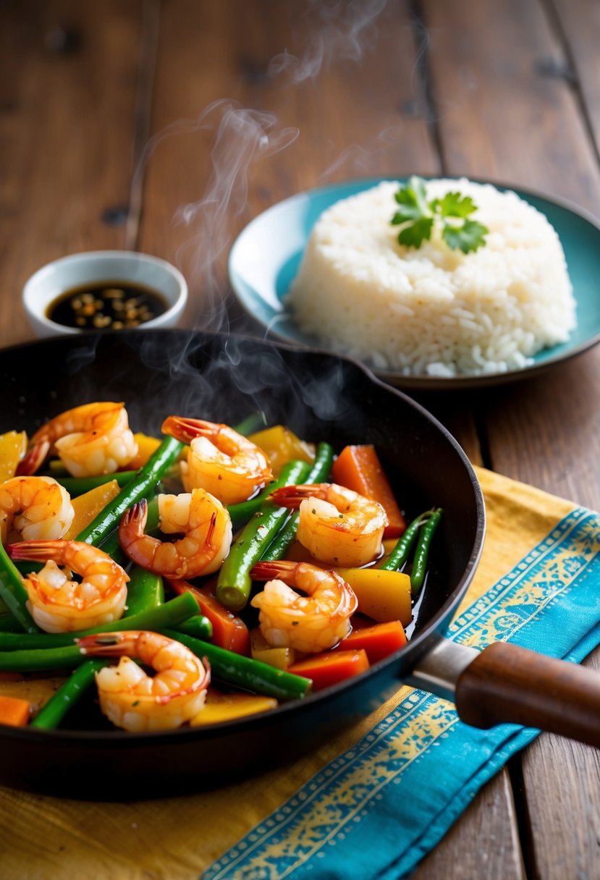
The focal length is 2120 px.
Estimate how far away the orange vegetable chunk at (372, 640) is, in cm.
80.5
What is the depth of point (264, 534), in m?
0.83
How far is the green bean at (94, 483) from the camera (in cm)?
87.9
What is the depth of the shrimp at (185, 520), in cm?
82.1
